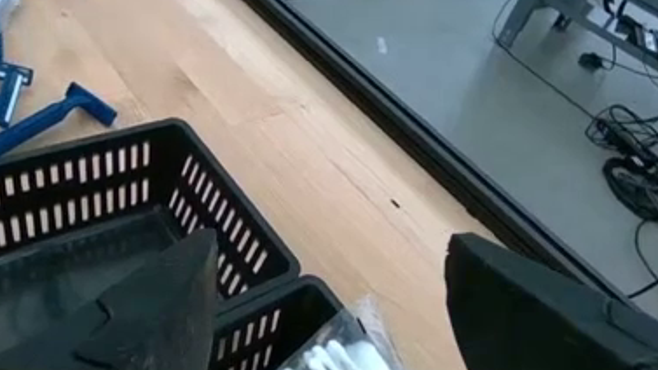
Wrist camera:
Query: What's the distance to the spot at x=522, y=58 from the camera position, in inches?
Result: 104.1 in
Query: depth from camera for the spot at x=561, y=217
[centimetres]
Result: 187.7 cm
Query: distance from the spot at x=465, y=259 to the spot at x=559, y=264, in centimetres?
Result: 29.2 cm
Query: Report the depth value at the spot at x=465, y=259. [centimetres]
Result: 9.8 cm
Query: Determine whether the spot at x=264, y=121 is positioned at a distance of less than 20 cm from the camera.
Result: nope
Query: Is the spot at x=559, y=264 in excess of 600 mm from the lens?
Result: nope
